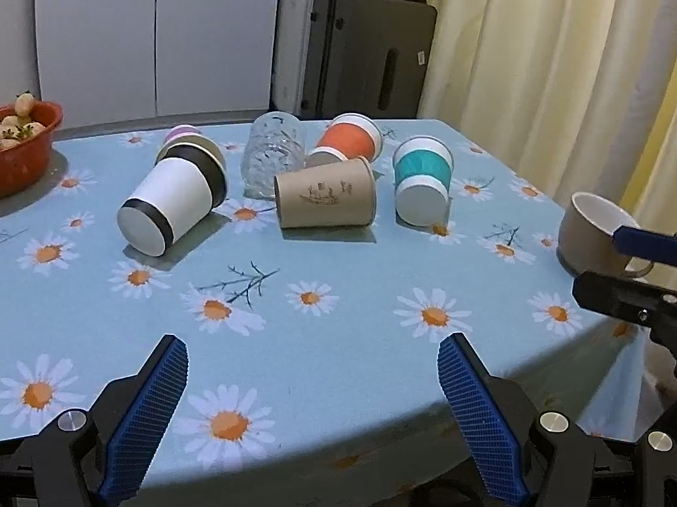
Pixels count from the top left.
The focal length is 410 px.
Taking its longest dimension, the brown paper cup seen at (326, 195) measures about 91 millimetres.
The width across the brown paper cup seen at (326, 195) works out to 58 millimetres.
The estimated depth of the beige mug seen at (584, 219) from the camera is 354 millimetres.
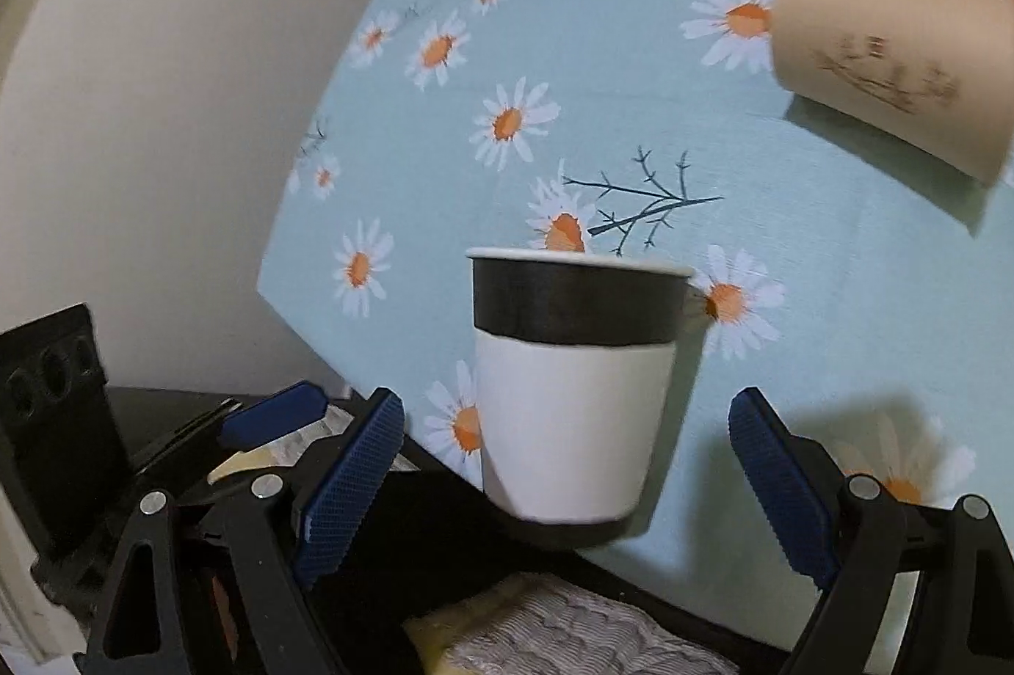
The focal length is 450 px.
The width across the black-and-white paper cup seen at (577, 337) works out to 58 millimetres.
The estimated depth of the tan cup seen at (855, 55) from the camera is 103 millimetres.
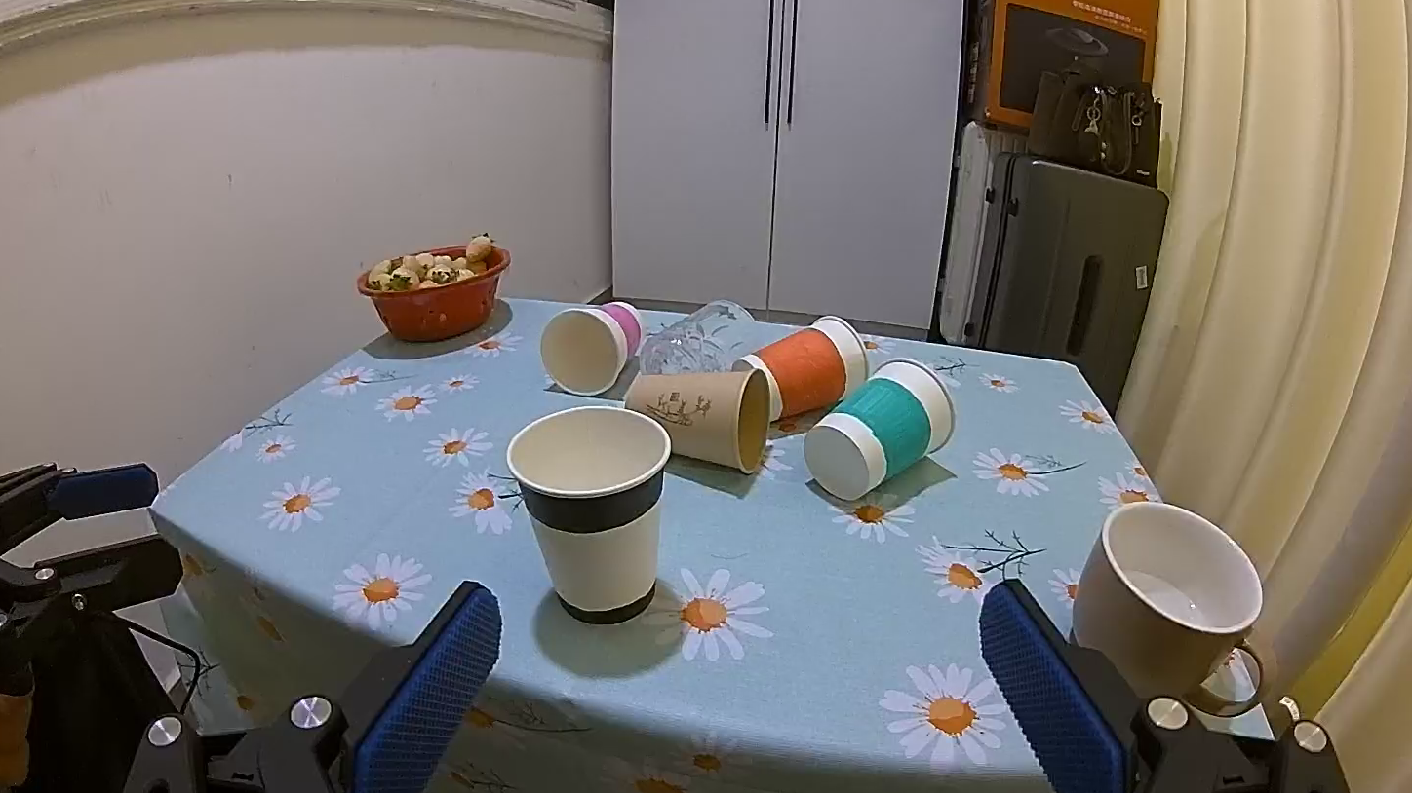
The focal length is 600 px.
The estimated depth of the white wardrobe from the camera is 1380 millimetres.
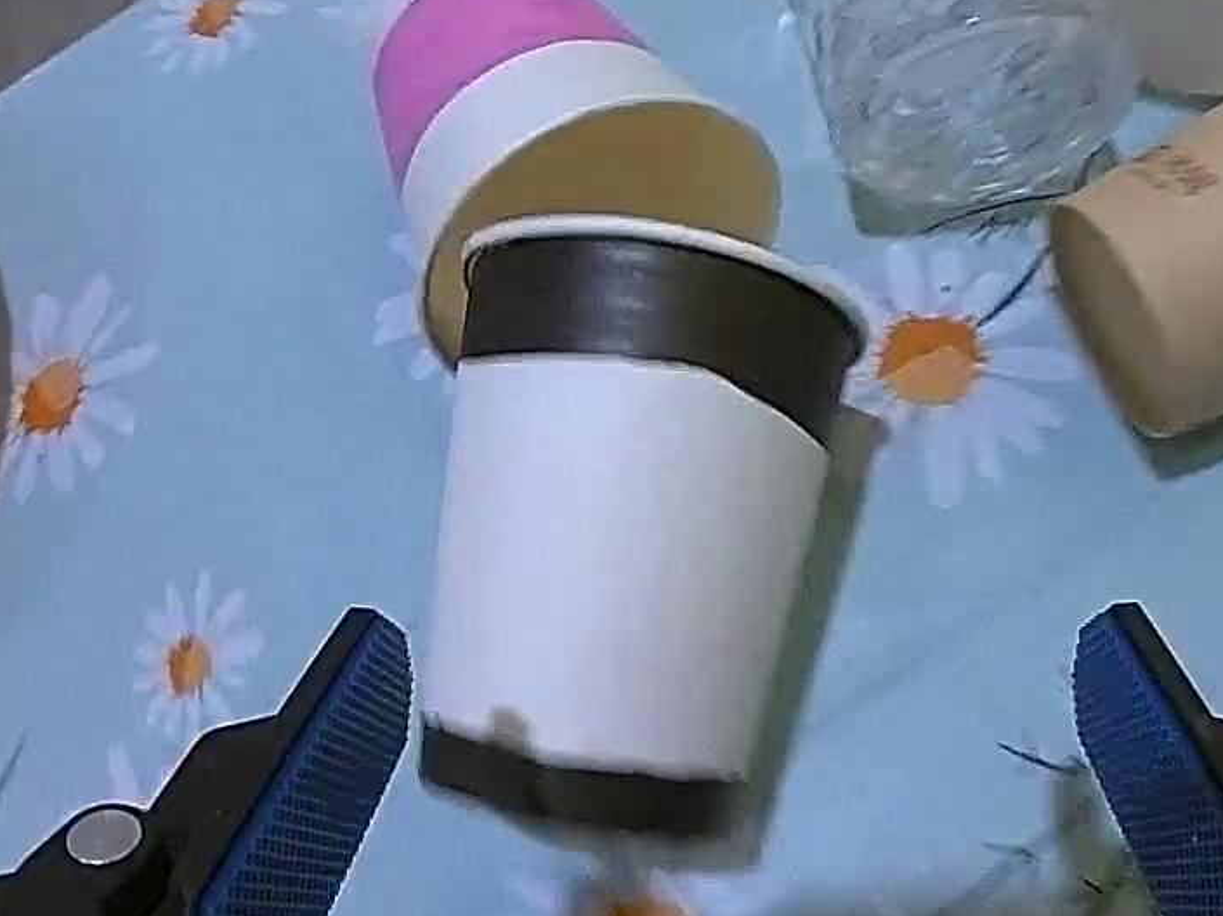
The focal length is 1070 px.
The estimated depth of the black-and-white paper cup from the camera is 160 millimetres.
